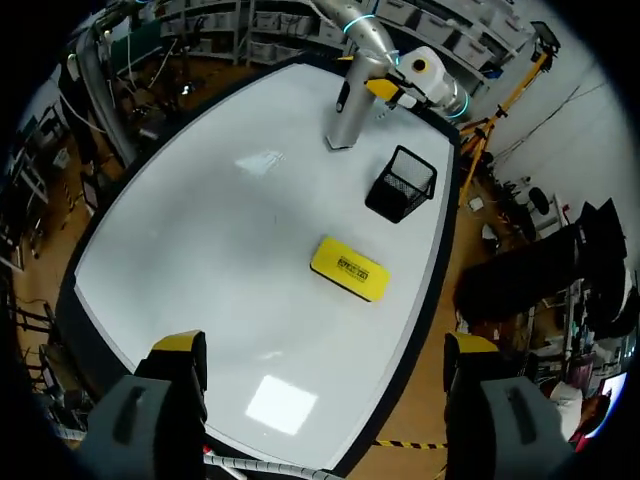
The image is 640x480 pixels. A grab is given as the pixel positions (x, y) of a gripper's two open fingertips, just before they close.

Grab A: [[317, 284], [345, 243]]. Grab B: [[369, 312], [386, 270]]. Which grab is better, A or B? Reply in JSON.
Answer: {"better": "A", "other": "off_balance"}

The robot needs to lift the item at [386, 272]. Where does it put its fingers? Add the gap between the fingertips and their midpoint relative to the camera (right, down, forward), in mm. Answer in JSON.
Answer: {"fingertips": [[348, 301], [372, 259]], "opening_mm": 75, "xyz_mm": [52, 51, 302]}

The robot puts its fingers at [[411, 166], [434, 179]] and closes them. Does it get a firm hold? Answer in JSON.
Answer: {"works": false, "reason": "finger_hits_object"}

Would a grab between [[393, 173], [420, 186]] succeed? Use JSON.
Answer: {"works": false, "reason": "too_narrow"}

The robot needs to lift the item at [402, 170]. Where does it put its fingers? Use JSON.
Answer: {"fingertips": [[380, 168], [426, 203]]}

